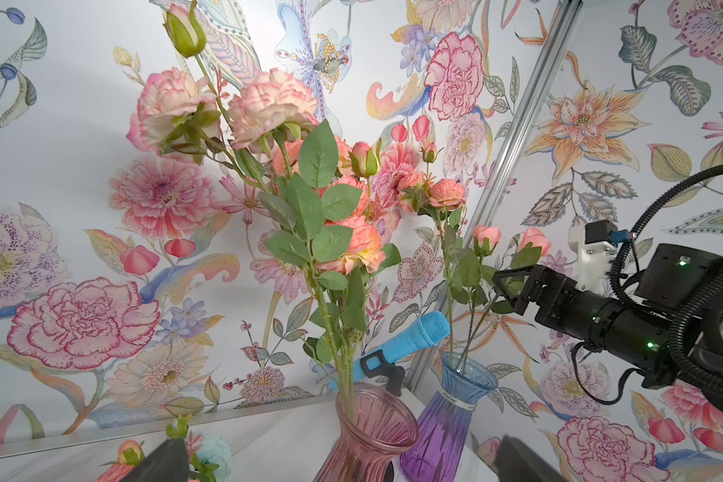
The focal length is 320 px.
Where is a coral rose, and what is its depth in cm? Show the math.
Location: (276, 99)
Edges: (231, 126), (309, 88)
Apparent size = sqrt((309 - 231)^2 + (126 - 88)^2) = 87 px
Physical size ≈ 6.6 cm
Depth = focal length * physical size / apparent size = 320 * 6.6 / 87 = 24.3 cm
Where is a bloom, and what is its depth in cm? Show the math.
Location: (87, 323)
Edges: (76, 284), (90, 368)
Apparent size = sqrt((90 - 76)^2 + (368 - 284)^2) = 85 px
Physical size ≈ 11.9 cm
Depth = focal length * physical size / apparent size = 320 * 11.9 / 85 = 44.8 cm
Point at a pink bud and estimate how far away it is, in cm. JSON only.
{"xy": [400, 133], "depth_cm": 60.2}
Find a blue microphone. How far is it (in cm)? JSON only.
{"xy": [428, 330], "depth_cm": 48.6}
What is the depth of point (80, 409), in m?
0.46
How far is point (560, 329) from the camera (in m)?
0.41
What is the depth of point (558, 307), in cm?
39.9
